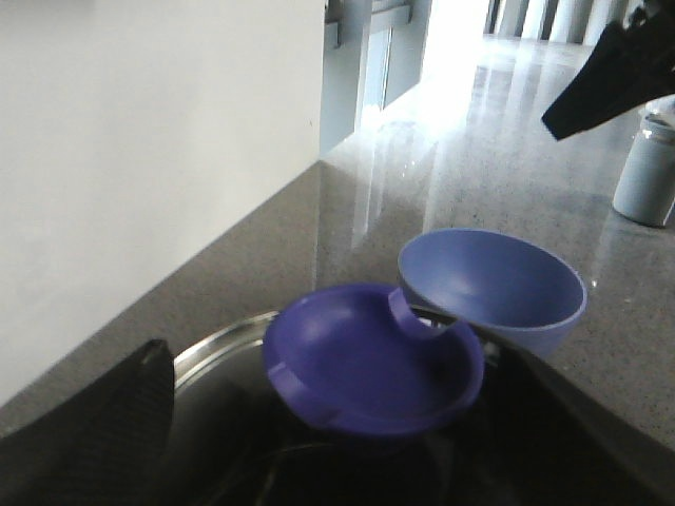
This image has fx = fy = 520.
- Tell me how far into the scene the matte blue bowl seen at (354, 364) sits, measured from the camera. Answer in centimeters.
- 15.1 centimeters
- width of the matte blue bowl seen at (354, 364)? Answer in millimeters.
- 60 millimeters
